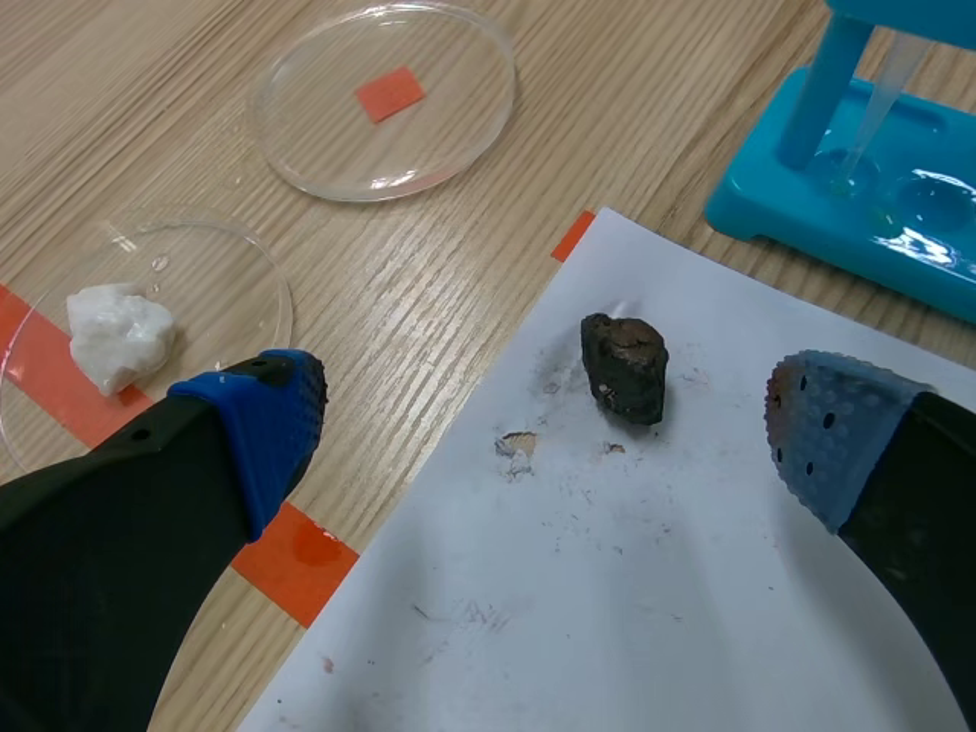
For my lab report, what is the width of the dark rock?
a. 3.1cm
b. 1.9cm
b
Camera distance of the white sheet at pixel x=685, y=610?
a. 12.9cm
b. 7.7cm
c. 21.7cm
a
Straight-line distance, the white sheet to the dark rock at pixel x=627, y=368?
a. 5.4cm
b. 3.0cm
a
